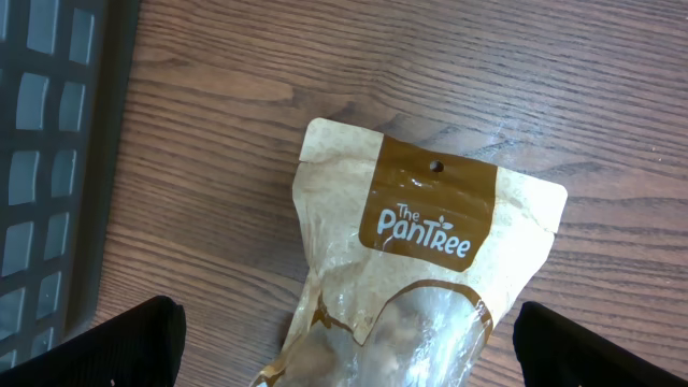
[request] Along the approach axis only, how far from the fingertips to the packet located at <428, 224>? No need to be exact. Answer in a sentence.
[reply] The gripper's remaining advance to be level with the packet located at <428, 224> is 0.09 meters.
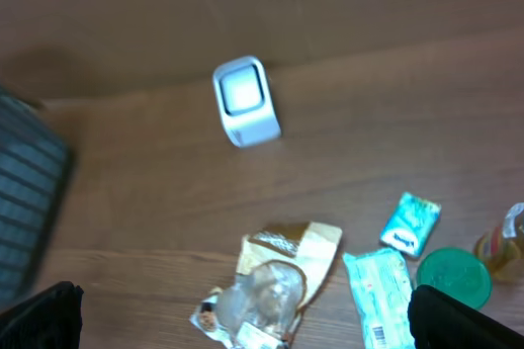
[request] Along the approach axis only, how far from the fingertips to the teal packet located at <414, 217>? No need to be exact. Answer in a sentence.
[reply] The gripper's remaining advance to be level with the teal packet located at <414, 217> is 0.29 meters.
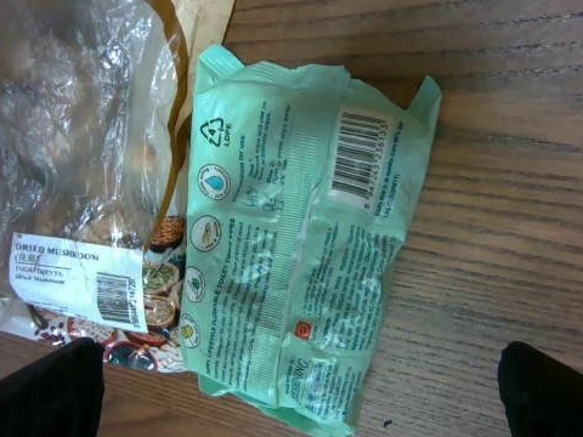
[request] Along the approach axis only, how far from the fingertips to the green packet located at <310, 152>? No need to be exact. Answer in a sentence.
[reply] The gripper's remaining advance to be level with the green packet located at <310, 152> is 0.05 meters.
